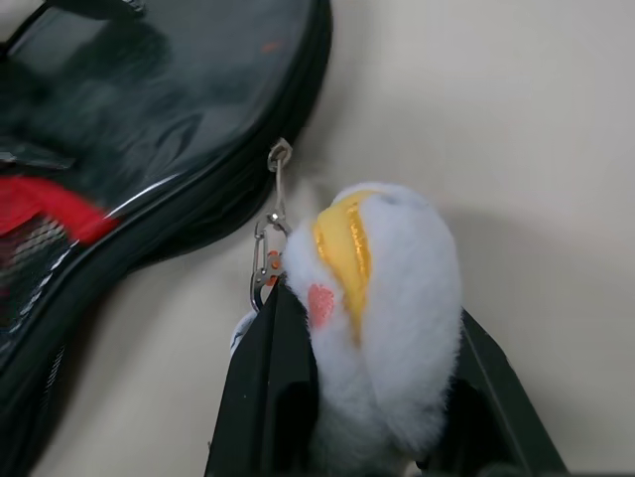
Q: What depth would a depth sensor at the camera report for the spot at [337, 227]? Roughly is fine. Tell me briefly.
A: The spot at [337, 227] sits about 0.07 meters away.
Q: Next, the distance between the spot at [100, 407] and the spot at [345, 263]. Roughly is fine. Tell me briefly.
A: They're about 0.12 meters apart.
Q: is the spot at [442, 229] nearer to camera compared to the spot at [227, 192]
A: yes
Q: Tell me: the spot at [327, 308] or the spot at [180, 140], which is nearer the camera? Tell me briefly.
A: Going with the spot at [327, 308].
Q: From the camera, how far is the spot at [100, 407]? Roughly is fine. Tell me briefly.
A: The camera is 0.13 meters from the spot at [100, 407].
Q: Distance of the spot at [442, 229] relative to the spot at [337, 227]? Roughly is fine. Tell me briefly.
A: Estimated: 0.02 meters.
